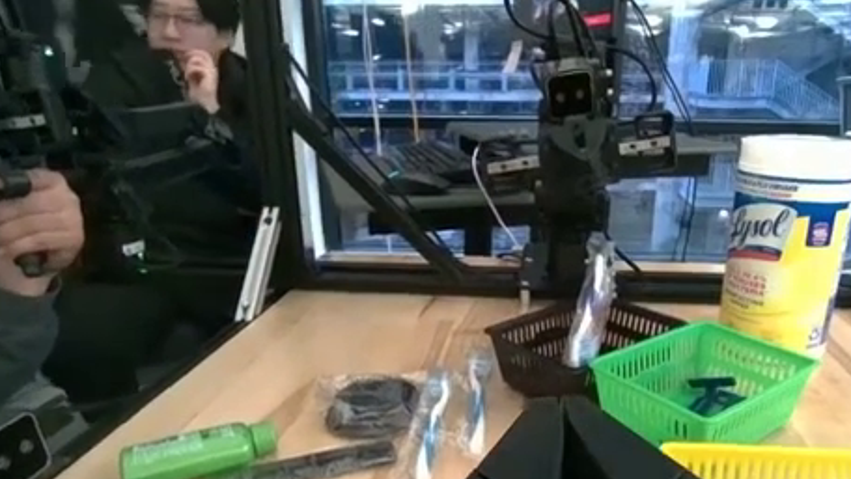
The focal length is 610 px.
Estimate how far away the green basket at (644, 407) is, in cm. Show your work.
Physical span ≈ 15.9 cm
Edges: (598, 385), (807, 381)
Apparent span = √((807 - 598)² + (385 - 381)²) = 209 px
Distance from the camera = focal length · physical span / apparent span = 610 · 15.9 / 209 = 46.4 cm
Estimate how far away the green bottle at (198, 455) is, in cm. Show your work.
Physical span ≈ 3.2 cm
Edges: (193, 432), (203, 476)
Apparent span = √((203 - 193)² + (476 - 432)²) = 45 px
Distance from the camera = focal length · physical span / apparent span = 610 · 3.2 / 45 = 43.4 cm
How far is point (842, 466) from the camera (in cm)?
35.6
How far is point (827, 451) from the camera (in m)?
0.36
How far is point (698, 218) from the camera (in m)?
3.22
